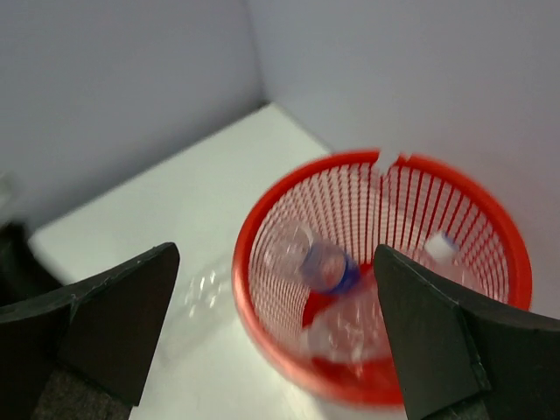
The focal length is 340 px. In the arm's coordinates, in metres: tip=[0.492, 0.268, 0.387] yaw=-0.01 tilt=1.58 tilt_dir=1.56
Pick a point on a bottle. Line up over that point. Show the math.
Bottle: at (298, 255)
Spot straight below the gripper: (330, 412)
Offset right in the image ≈ -0.016 m
Offset up in the image ≈ 0.133 m
Image right, in the arm's axes = (cos(yaw), sin(yaw)) = (cos(-0.01), sin(-0.01)) = (1.000, -0.010)
Image up, in the arm's axes = (-sin(yaw), cos(yaw)) = (0.010, 1.000)
Move = offset right × image right + offset up × image up = -0.016 × (1.000, -0.010) + 0.133 × (0.010, 1.000) = (-0.015, 0.133) m
Target = tip + move = (0.492, 0.268) + (-0.015, 0.133) = (0.477, 0.401) m
Length of the move = √((-0.015)² + 0.133²) = 0.134 m
Lined up to begin with (within 0.02 m)? 0.134 ≥ 0.02, so no
